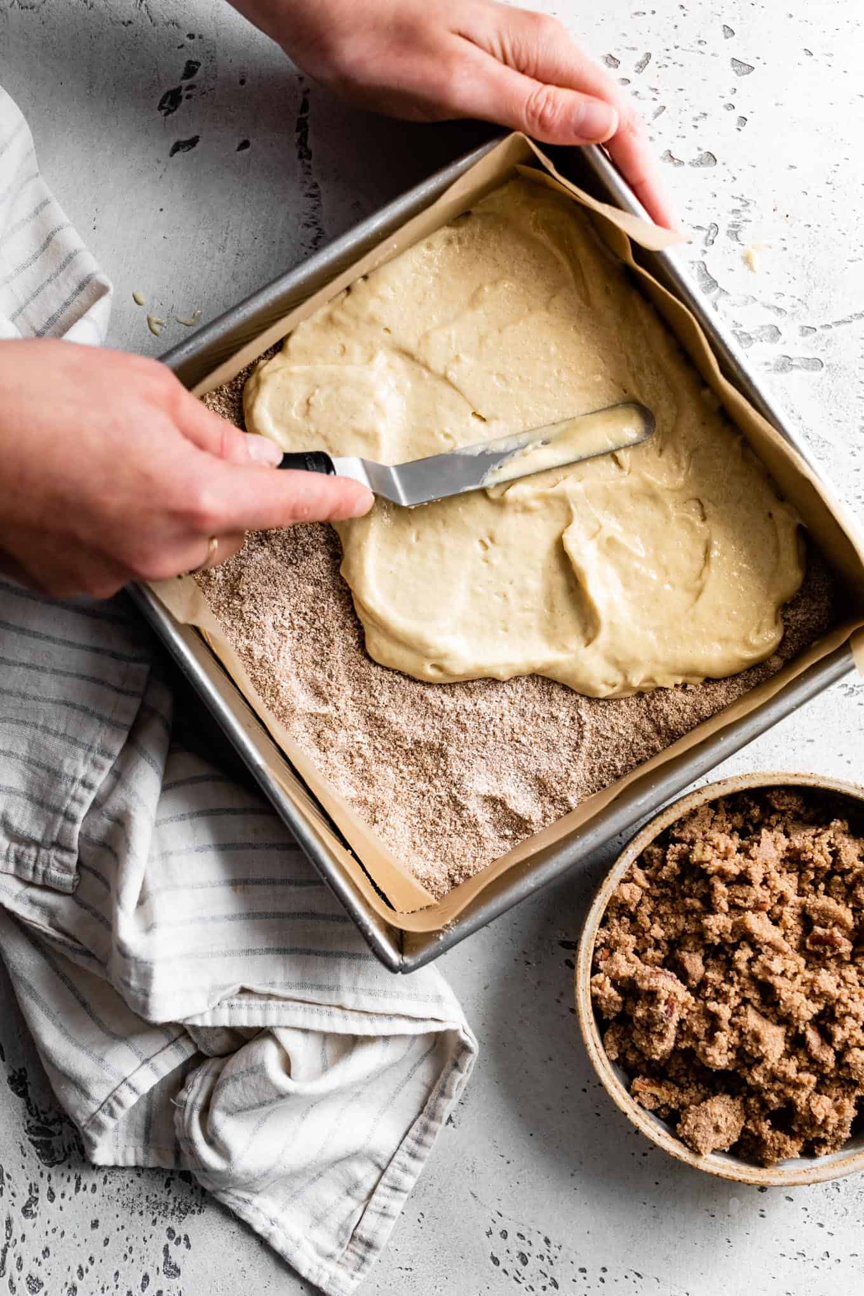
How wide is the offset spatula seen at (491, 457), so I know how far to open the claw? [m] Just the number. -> 0.018
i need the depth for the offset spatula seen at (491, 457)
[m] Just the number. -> 0.591
